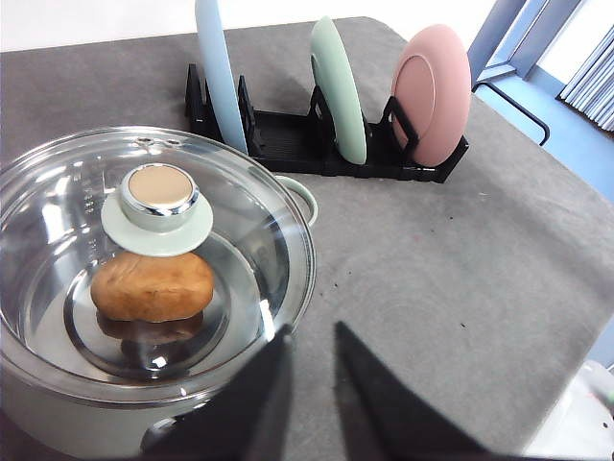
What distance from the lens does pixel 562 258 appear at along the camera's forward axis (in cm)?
69.2

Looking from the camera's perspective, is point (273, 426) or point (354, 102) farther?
point (354, 102)

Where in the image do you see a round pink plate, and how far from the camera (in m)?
(434,91), 0.594 m

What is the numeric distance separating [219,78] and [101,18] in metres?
0.349

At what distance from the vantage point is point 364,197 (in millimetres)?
643

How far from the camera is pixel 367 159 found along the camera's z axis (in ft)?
2.240

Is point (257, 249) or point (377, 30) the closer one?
point (257, 249)

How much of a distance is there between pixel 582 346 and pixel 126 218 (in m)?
0.585

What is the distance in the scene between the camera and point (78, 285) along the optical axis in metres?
0.386

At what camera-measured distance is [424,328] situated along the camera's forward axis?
521 millimetres

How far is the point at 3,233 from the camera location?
306 mm

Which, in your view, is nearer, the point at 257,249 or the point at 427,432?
the point at 427,432

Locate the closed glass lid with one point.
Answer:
(260, 231)

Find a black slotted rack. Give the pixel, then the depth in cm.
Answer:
(289, 134), 67.7 cm

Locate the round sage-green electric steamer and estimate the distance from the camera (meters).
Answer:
[67, 426], 0.268 meters

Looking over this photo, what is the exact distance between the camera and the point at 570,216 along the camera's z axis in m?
0.778

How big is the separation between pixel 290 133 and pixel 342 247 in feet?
0.730

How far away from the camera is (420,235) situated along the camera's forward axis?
626mm

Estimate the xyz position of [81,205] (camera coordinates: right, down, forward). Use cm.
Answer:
(-20.3, -2.1, 37.4)

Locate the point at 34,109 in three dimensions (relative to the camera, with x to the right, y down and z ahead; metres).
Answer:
(-0.363, -0.154, 0.557)

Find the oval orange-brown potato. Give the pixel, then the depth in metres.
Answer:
[154,286], 0.344 metres

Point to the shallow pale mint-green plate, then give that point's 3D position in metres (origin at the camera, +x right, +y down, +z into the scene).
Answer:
(338, 86), at (0.023, -0.177, 0.539)

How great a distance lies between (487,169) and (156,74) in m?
0.587
